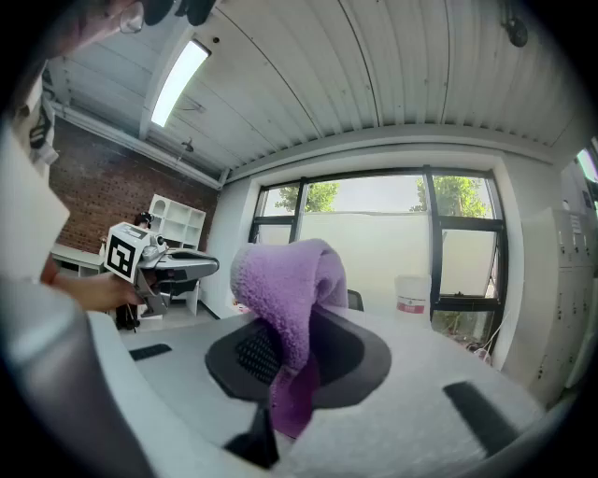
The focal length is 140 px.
Pixel (x=382, y=222) has a depth from the camera of 150 centimetres.
In the comparison between pixel (x=276, y=156) and pixel (x=253, y=190), the closer to the camera is pixel (x=276, y=156).
As the crow flies, pixel (x=239, y=166) to pixel (x=238, y=159) is 26 centimetres.
Comparing how far pixel (x=239, y=166) and pixel (x=419, y=224) are from the camera, the nearer is pixel (x=419, y=224).
Pixel (x=220, y=287) lies at roughly 223 centimetres from the camera.
Pixel (x=238, y=159) has a depth from the camera of 231 centimetres.
Pixel (x=276, y=156) and pixel (x=253, y=190) sit about 80 centimetres from each other.
